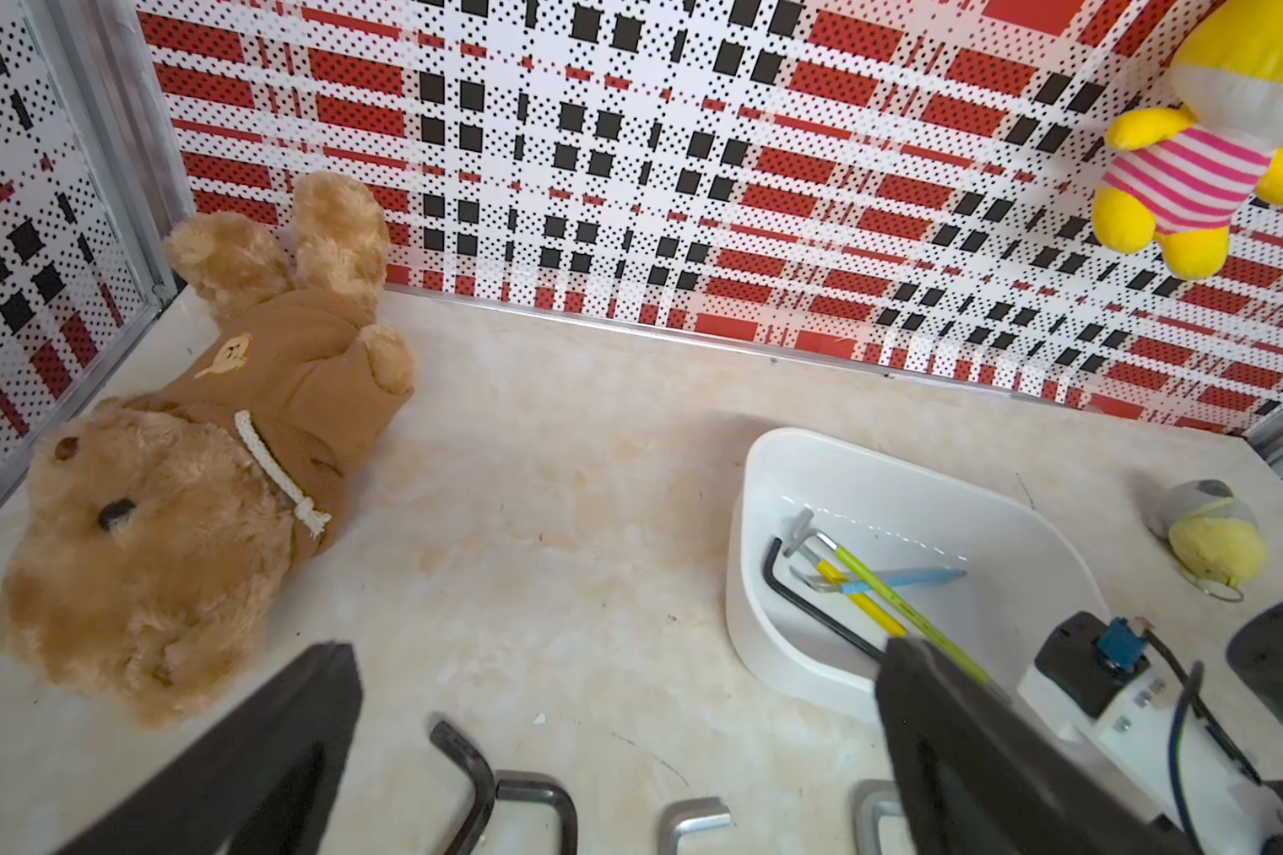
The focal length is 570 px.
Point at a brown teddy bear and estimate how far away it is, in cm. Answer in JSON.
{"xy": [192, 480], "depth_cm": 26.7}
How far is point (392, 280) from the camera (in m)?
0.572
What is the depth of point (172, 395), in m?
0.318
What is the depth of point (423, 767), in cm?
29.2
